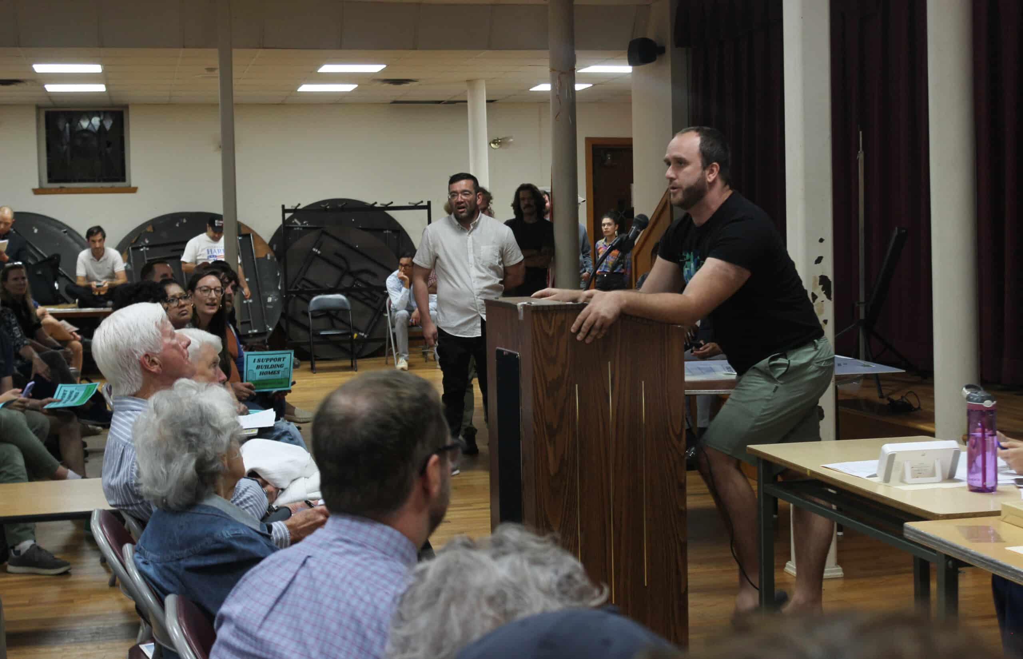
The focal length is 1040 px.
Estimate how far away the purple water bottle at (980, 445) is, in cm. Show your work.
Edges: (979, 386), (983, 493)
Physical span across the line of sight ≈ 22.4 cm
Span in pixels = √((983 - 979)² + (493 - 386)²) = 107 px
Depth = focal length · physical span / span in pixels = 1040 · 22.4 / 107 = 217.7 cm
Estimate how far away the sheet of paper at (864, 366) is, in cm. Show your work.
Edges: (834, 371), (904, 371)
Physical span across the line of sight ≈ 27.7 cm
Span in pixels = 904 - 834 = 70 px
Depth = focal length · physical span / span in pixels = 1040 · 27.7 / 70 = 411.5 cm
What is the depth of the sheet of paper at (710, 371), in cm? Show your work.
Edges: (684, 374), (735, 372)
Physical span across the line of sight ≈ 20.5 cm
Span in pixels = √((735 - 684)² + (374 - 372)²) = 51 px
Depth = focal length · physical span / span in pixels = 1040 · 20.5 / 51 = 418.0 cm
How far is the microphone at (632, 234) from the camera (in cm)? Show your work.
Edges: (641, 213), (609, 252)
Physical span across the line of sight ≈ 24.6 cm
Span in pixels = √((641 - 609)² + (252 - 213)²) = 50 px
Depth = focal length · physical span / span in pixels = 1040 · 24.6 / 50 = 511.7 cm
